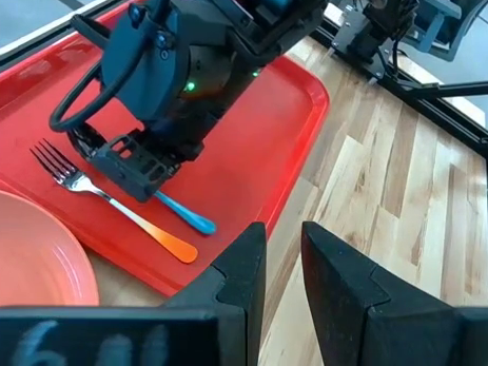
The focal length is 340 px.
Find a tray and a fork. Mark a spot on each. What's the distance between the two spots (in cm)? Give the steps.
Tray: pixel (234, 186), depth ≈ 45.1 cm
Fork: pixel (62, 170), depth ≈ 36.8 cm
Difference across the image ≈ 18.2 cm
Depth difference = 45.1 − 36.8 = 8.3 cm
Distance = √(difference across the image² + depth difference²) = √(18.2² + 8.3²) = 20.0 cm
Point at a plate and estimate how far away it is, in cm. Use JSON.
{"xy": [2, 256], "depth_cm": 30.6}
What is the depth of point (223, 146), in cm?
47.7
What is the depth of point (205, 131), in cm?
31.6
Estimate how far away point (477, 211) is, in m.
0.641
